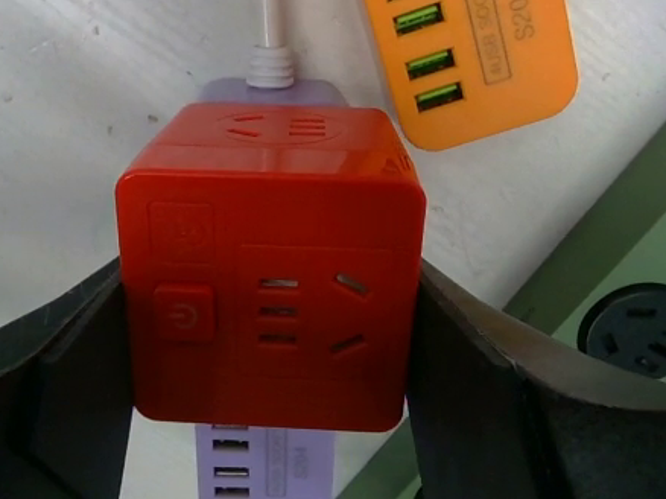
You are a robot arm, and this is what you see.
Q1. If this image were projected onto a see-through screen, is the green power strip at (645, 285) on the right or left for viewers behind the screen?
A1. Left.

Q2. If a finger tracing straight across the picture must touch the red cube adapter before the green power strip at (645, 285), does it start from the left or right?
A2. Left.

